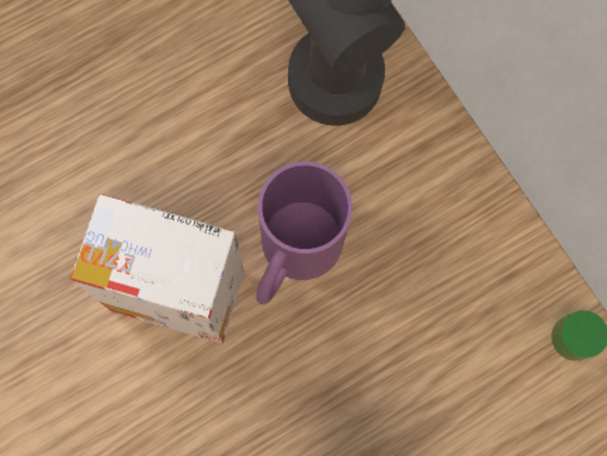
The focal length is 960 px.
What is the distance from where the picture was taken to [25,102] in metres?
0.835

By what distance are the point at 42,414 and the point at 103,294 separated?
154 millimetres

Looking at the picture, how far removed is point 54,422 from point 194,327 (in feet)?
0.504

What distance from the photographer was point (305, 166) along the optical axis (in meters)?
0.712

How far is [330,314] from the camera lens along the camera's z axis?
799 millimetres

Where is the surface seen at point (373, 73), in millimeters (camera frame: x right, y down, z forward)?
(58, -130, 809)

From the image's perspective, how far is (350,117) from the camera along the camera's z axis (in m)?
0.815

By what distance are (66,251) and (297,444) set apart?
0.815 ft

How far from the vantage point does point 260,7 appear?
2.817 ft

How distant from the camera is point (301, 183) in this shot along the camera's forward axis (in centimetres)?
75.7

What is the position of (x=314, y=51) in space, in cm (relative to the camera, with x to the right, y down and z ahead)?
(0.8, -13.8, 74.8)

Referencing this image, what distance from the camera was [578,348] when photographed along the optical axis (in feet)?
2.510

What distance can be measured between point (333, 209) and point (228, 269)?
0.468 ft

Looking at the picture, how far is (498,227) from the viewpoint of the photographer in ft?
2.683
